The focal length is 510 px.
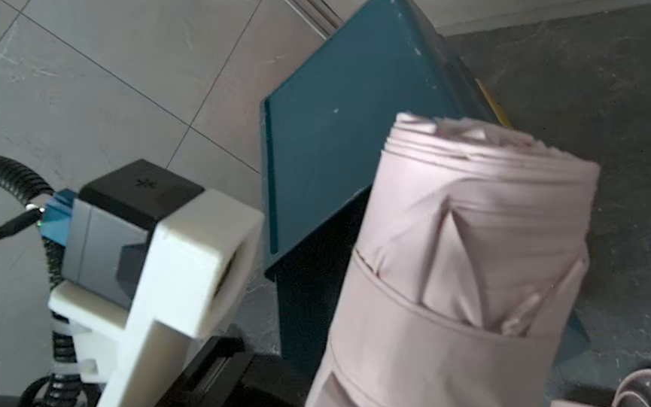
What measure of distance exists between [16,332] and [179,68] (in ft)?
1.26

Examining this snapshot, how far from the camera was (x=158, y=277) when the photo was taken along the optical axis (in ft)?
0.44

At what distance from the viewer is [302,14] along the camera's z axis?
892mm

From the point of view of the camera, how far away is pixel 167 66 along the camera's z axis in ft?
2.53

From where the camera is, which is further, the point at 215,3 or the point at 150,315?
the point at 215,3

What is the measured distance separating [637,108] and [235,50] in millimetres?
604

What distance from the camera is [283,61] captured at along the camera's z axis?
885 mm

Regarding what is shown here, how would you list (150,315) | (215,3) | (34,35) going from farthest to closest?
1. (215,3)
2. (34,35)
3. (150,315)

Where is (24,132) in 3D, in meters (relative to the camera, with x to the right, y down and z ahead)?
(-0.375, -0.089, 0.684)

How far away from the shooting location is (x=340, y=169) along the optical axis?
14.95 inches

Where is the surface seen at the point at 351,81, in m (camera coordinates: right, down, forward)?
(0.022, -0.097, 0.421)

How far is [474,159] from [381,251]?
3.0 cm

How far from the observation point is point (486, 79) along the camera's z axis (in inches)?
24.76

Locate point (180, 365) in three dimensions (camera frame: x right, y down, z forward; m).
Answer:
(-0.040, 0.042, 0.156)

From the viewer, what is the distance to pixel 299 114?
46.3 cm

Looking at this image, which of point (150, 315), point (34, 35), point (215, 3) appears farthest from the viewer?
point (215, 3)

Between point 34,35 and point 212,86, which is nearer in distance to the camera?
point 34,35

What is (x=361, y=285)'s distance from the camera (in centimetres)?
12.4

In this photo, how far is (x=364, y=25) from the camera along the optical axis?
17.38 inches

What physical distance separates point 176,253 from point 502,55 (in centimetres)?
59.4

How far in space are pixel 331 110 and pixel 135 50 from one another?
1.448ft

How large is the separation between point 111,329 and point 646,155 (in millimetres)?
467
